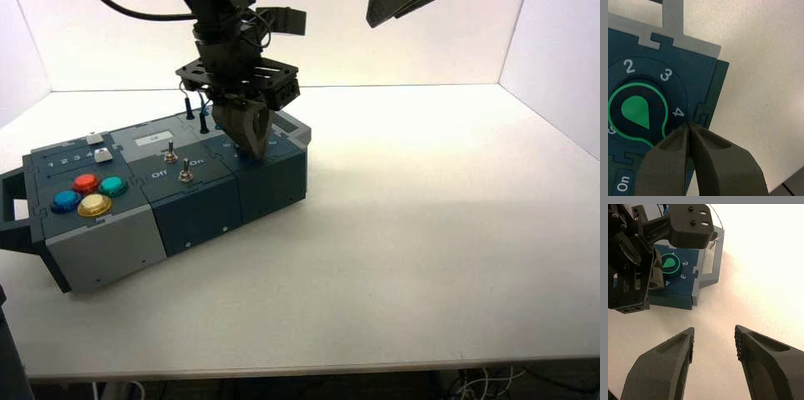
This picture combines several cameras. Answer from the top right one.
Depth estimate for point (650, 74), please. ~5.2 inches
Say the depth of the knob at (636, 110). ~4.5 inches
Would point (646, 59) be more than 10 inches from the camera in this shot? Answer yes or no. No
